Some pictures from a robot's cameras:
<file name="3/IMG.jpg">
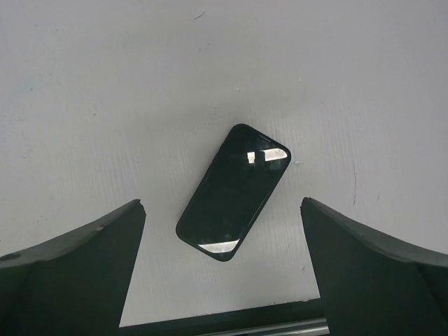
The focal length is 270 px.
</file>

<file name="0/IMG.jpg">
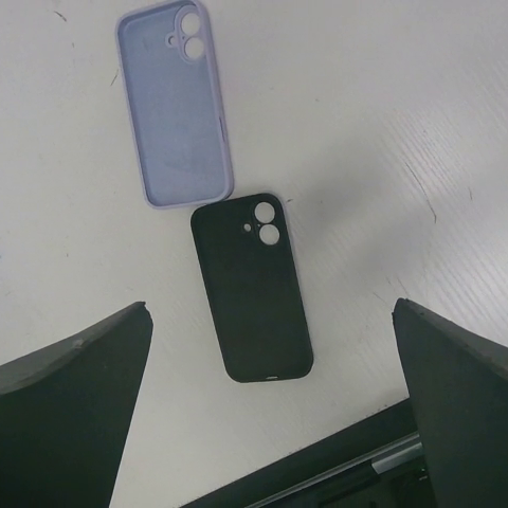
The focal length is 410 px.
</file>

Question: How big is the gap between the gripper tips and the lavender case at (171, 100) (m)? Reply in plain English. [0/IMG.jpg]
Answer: approx 0.238 meters

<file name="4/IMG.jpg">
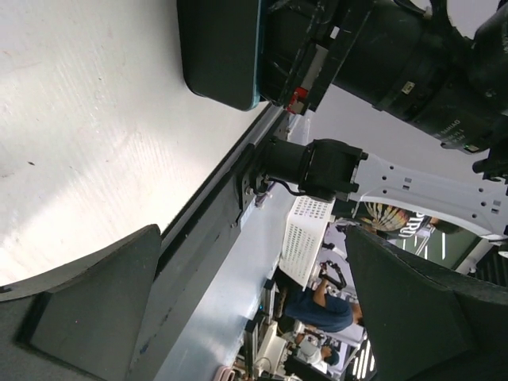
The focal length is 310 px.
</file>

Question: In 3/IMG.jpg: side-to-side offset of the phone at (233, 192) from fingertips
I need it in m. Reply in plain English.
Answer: Something like 0.011 meters right.

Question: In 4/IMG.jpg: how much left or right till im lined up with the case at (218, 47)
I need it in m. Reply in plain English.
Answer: For the case at (218, 47): 0.025 meters left.

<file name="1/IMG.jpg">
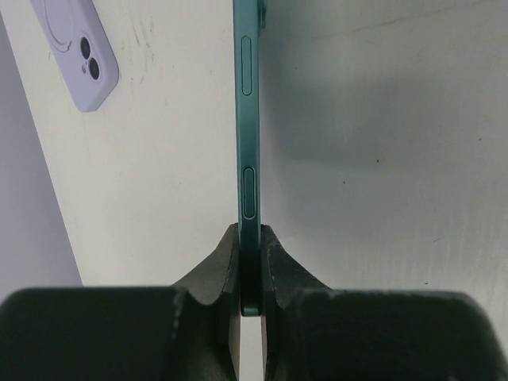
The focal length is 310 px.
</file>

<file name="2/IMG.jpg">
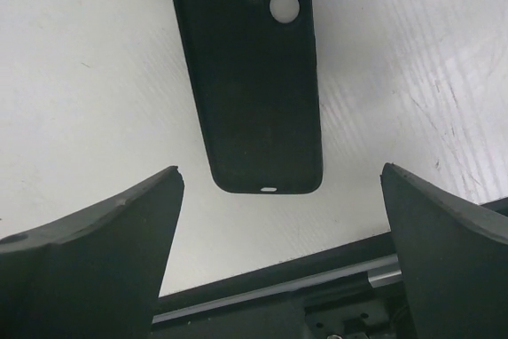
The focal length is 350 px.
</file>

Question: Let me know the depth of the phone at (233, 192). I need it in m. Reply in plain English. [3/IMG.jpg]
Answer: Roughly 0.311 meters from the viewpoint.

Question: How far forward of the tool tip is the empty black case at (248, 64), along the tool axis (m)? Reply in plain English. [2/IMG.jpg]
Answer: 0.077 meters or so.

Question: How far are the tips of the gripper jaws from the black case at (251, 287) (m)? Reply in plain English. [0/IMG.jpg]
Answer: The gap is 0.181 meters.

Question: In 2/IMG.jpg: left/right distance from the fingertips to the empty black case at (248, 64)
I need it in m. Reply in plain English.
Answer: It comes to 0.020 meters left.

